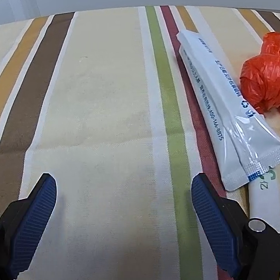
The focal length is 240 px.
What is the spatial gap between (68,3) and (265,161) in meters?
0.403

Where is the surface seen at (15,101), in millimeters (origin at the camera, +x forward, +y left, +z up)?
(191, 109, 32)

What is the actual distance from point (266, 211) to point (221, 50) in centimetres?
16.3

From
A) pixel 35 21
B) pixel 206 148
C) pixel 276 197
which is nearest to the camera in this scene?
pixel 276 197

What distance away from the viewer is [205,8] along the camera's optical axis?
0.932 ft

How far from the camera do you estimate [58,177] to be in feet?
0.486

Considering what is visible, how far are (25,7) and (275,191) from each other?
0.460 metres

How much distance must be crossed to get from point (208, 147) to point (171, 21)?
17.7 centimetres

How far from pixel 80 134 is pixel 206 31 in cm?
18.2

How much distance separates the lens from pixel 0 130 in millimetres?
172

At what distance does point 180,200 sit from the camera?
137 millimetres

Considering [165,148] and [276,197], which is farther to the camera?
[165,148]

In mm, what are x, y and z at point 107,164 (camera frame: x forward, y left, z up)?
(153, 20, -16)

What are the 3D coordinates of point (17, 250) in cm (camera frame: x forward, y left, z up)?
(7.1, 4.1, -4.0)

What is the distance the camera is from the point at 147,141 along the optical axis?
16.2 centimetres

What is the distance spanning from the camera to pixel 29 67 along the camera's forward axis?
220 mm

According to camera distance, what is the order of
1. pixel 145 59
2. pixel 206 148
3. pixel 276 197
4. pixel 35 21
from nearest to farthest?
pixel 276 197 → pixel 206 148 → pixel 145 59 → pixel 35 21

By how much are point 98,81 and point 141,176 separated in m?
0.096

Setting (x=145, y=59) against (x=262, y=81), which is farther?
(x=145, y=59)

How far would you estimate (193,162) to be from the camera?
15.1 cm

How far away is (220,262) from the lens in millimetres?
79

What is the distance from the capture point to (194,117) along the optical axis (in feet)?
0.568

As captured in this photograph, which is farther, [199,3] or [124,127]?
[199,3]
